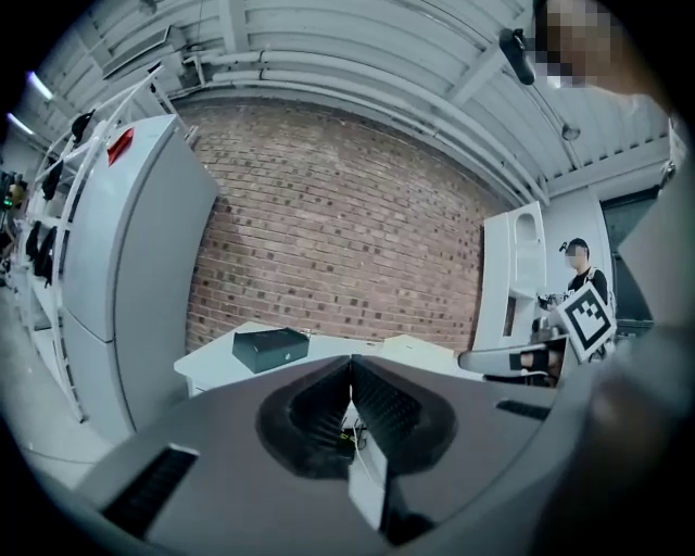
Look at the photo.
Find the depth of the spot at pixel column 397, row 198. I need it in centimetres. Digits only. 113.5
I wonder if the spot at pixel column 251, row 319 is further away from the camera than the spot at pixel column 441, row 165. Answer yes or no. No.
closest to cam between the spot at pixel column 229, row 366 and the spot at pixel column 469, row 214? spot at pixel column 229, row 366
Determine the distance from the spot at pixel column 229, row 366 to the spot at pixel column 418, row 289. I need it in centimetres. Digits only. 116.0
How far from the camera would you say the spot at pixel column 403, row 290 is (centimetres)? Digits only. 111.1
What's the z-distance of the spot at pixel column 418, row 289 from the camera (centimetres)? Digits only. 114.3
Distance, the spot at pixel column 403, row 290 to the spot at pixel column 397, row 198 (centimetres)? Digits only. 68.9
